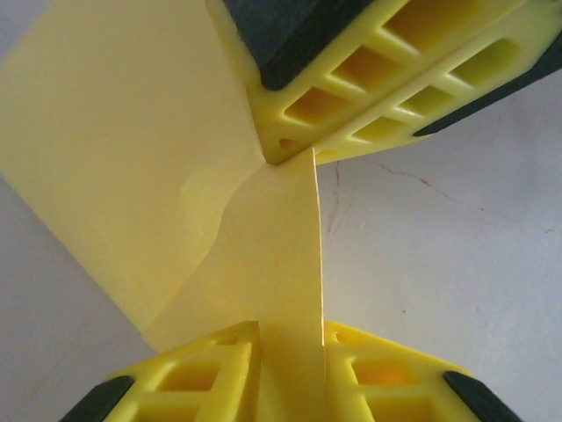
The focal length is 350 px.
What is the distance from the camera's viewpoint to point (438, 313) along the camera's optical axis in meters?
0.117

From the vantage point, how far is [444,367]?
6.5 centimetres

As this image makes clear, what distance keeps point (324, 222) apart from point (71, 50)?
146mm

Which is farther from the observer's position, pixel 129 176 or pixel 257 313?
pixel 129 176

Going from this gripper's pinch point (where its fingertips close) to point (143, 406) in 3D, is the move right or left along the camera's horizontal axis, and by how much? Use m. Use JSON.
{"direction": "left", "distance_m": 0.025}

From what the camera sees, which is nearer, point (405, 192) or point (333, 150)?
point (333, 150)

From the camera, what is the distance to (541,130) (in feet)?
0.484

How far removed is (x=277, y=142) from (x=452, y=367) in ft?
0.185

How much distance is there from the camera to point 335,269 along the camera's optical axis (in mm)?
123

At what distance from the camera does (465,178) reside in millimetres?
138

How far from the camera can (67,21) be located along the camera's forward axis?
17.1cm

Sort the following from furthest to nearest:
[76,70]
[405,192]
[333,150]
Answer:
[76,70]
[405,192]
[333,150]

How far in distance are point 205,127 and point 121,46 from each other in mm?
64

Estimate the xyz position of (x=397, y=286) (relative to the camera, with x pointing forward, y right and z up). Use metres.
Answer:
(0.121, 0.041, -0.026)

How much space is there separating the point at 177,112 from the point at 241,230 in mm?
68

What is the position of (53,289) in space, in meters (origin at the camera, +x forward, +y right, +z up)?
(0.120, -0.080, -0.028)

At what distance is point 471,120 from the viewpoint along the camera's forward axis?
0.490 ft

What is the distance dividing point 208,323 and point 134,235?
4.4cm

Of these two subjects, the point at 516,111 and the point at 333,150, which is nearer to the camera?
the point at 333,150

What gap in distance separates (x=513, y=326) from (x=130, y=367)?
0.118m

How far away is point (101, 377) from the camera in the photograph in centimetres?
10.9

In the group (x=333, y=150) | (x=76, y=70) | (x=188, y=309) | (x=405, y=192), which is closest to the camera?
(x=333, y=150)

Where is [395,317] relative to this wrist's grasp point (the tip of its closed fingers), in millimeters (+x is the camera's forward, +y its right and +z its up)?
(23, 37, -1)

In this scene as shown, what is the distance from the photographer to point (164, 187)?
134mm

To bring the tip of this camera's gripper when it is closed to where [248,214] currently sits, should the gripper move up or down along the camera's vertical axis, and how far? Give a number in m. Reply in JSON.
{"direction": "up", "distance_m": 0.033}

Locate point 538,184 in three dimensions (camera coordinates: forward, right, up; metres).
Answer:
(0.137, 0.103, 0.011)

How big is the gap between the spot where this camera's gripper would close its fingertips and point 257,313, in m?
0.012
